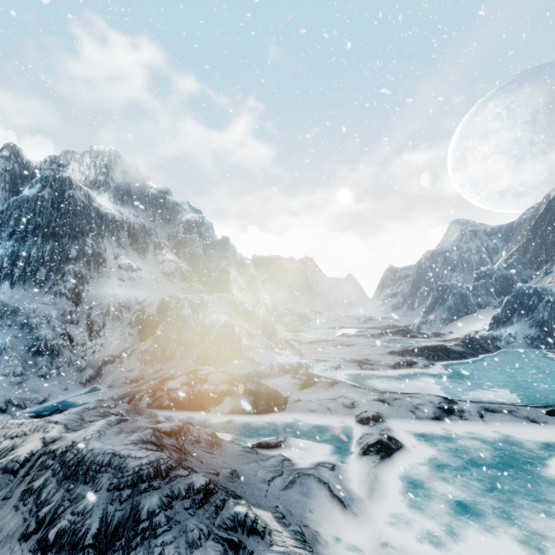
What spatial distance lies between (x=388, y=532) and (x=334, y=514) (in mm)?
946

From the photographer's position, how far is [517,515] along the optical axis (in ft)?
17.6

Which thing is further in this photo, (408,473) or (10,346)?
(10,346)

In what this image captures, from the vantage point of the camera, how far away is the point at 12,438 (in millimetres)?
5648

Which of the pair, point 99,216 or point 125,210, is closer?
point 99,216

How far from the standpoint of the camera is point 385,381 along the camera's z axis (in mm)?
15352

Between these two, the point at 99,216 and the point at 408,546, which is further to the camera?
the point at 99,216

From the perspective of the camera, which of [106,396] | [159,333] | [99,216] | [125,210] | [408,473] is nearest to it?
[408,473]

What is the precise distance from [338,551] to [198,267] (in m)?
33.5

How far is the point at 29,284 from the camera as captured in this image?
71.6 ft

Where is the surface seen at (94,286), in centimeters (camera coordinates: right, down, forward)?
(-1572, 78, 2378)

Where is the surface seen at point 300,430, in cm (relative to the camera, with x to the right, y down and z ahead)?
(77, 510, 925)

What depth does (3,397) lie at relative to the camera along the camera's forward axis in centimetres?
1108

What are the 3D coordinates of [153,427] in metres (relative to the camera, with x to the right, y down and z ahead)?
(-2.91, 3.54, 6.53)

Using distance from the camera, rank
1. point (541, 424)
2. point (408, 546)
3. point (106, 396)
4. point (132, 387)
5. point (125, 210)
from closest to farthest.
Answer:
1. point (408, 546)
2. point (541, 424)
3. point (106, 396)
4. point (132, 387)
5. point (125, 210)

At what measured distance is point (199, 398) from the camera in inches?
437

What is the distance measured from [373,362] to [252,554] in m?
16.4

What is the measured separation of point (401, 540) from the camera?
4688mm

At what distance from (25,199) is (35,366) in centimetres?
1900

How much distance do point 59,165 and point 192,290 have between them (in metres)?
18.3

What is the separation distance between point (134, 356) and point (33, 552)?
14489 millimetres

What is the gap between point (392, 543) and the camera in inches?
180

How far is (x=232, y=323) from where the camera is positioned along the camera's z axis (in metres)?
17.8
